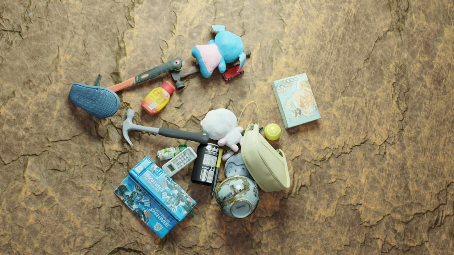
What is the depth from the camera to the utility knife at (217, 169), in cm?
119.5
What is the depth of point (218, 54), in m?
1.161
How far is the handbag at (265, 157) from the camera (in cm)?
116.8
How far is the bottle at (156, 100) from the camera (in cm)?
118.3
